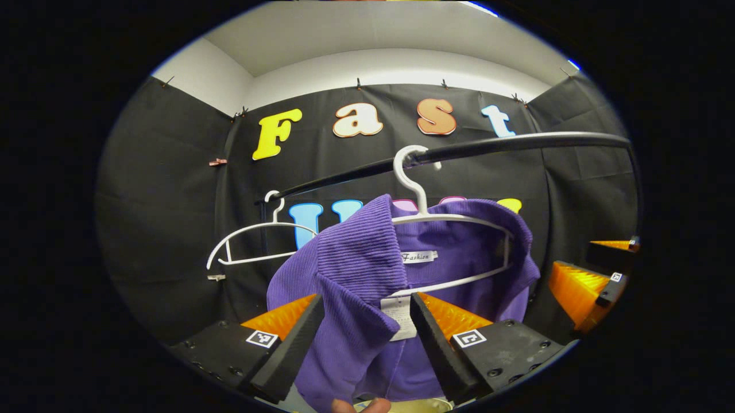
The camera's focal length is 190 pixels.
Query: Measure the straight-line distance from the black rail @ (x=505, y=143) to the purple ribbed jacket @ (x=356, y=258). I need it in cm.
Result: 20.5 centimeters
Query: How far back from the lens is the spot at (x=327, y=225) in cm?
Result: 76.8 centimeters
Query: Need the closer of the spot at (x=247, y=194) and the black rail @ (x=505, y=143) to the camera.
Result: the black rail @ (x=505, y=143)
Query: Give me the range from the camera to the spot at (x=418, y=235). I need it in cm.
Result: 20.4 centimeters
